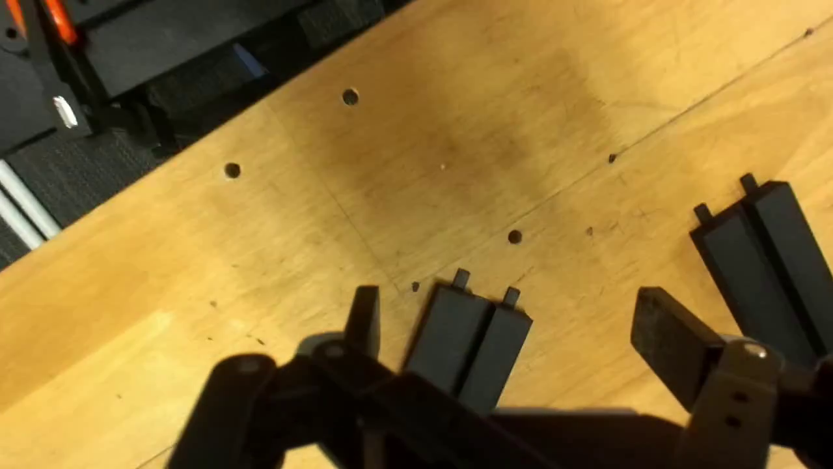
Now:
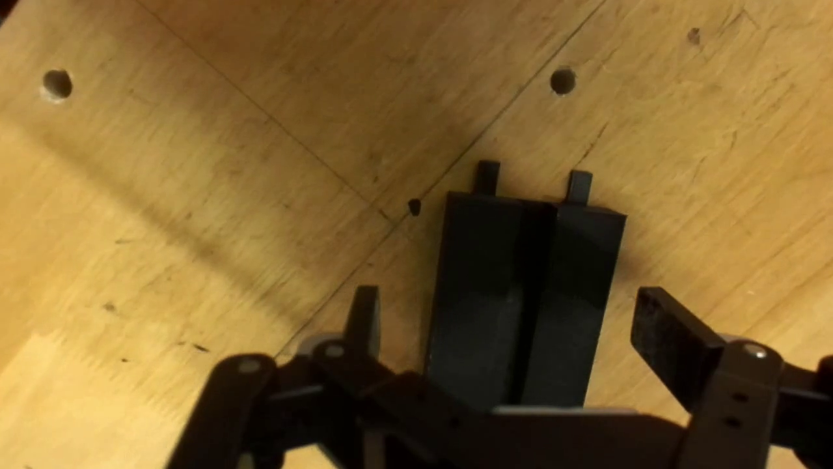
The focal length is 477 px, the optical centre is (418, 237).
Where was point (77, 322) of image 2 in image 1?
[189, 308]
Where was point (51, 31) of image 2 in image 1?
[239, 142]
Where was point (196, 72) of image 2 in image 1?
[313, 183]
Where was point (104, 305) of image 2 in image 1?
[210, 301]
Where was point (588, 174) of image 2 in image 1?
[518, 291]
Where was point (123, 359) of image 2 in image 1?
[209, 338]
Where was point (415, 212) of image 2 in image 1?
[414, 290]
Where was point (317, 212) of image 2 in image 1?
[358, 276]
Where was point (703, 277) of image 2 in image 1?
[572, 366]
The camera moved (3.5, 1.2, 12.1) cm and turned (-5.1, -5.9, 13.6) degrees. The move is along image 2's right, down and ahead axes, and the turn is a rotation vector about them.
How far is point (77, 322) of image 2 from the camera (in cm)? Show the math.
Same point in image 1: (189, 308)
Lens distortion: small
With the camera's turn undone = (189, 308) rotated by (5.1, 5.9, -13.6) degrees = (266, 307)
Shift in x = 266 - 77 = 189 px
Pixels from centre = 266 - 418 = -152 px
Depth = (focal length × move right - pixels from centre × move ahead) / shift = (477 × 3.5 - (-152) × 12.1) / 189 = (1669.5 - (-1839.2)) / 189 = 3508.7 / 189 = 18.6 cm
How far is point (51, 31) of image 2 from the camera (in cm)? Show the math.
Same point in image 1: (239, 142)
Lens distortion: small
With the camera's turn undone = (239, 142) rotated by (5.1, 5.9, -13.6) degrees = (268, 140)
Shift in x = 268 - 51 = 217 px
Pixels from centre = 268 - 418 = -150 px
Depth = (focal length × move right - pixels from centre × move ahead) / shift = (477 × 3.5 - (-150) × 12.1) / 217 = (1669.5 - (-1815)) / 217 = 3484.5 / 217 = 16.1 cm
